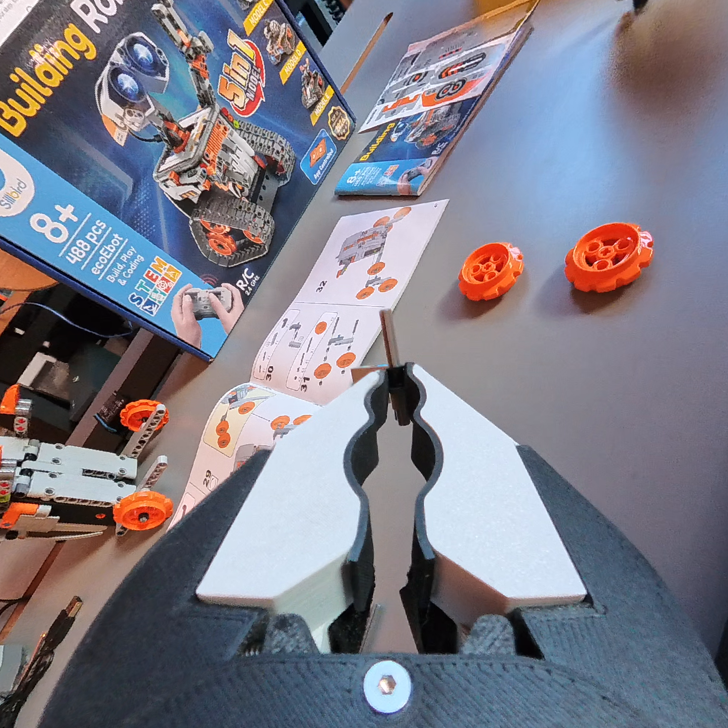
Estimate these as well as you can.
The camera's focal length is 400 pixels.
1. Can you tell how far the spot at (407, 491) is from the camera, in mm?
211 mm
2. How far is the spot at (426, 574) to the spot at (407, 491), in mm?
146 mm
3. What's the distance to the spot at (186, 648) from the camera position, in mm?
56 mm
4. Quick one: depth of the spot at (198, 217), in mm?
396 mm
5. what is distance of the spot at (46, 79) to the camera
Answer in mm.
322 mm
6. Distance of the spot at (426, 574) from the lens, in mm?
70 mm
